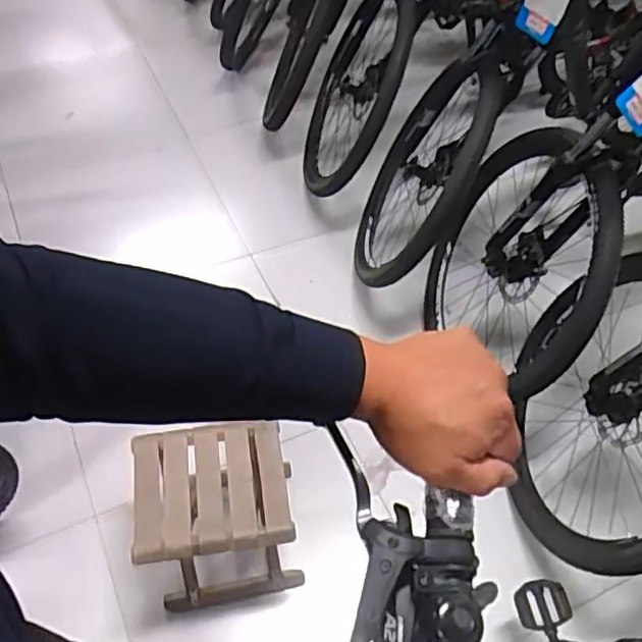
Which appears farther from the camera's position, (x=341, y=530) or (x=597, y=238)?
(x=341, y=530)

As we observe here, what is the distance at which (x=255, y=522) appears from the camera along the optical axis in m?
1.205

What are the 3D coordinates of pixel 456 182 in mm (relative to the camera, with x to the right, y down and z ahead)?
(299, -306, 1464)

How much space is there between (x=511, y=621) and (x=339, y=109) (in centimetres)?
143.4

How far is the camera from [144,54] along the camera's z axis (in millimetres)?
2409

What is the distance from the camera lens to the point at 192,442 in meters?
1.299

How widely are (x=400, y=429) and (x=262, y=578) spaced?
108.1 cm

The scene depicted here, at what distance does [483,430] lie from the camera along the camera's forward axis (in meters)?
0.410

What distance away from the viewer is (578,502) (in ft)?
4.499

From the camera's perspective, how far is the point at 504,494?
1.411 meters

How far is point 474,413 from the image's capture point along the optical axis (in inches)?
16.30

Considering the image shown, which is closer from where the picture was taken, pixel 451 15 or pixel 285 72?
pixel 285 72

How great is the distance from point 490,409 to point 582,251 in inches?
41.60

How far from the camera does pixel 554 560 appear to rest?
1380 mm

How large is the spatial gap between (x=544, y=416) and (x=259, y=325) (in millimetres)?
1205

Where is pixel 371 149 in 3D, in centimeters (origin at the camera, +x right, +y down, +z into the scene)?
(13.5, -45.8, 176.4)

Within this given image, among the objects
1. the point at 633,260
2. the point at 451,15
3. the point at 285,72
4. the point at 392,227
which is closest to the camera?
the point at 633,260

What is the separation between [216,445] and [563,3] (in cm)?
107.8

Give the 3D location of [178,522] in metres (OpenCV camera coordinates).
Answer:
(-0.262, 0.371, 1.220)

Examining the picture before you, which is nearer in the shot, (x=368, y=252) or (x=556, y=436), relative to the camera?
(x=556, y=436)

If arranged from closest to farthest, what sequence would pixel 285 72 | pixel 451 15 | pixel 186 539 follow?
pixel 186 539, pixel 285 72, pixel 451 15

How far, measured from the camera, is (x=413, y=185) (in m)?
1.741

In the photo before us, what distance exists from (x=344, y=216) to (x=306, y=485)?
0.827 metres
